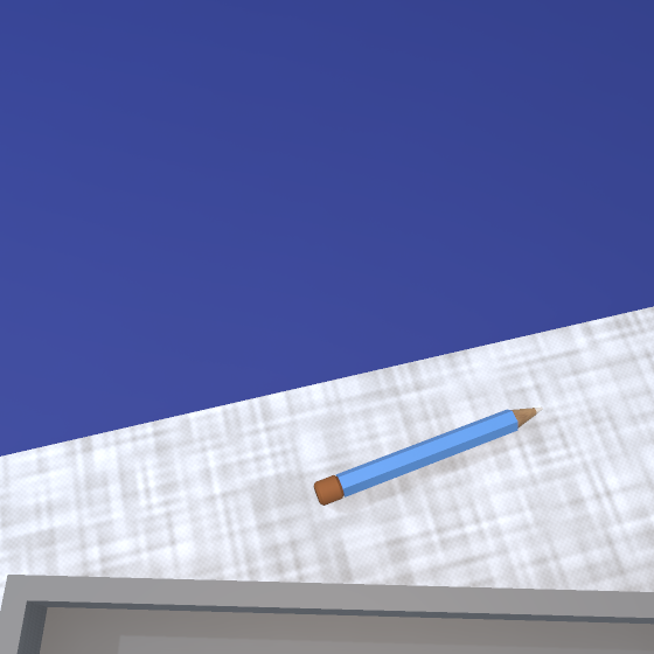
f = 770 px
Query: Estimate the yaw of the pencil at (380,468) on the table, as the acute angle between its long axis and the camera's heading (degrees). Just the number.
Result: 69
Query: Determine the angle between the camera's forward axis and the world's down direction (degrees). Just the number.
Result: 26
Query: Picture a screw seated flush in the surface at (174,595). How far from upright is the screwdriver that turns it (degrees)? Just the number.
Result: 0
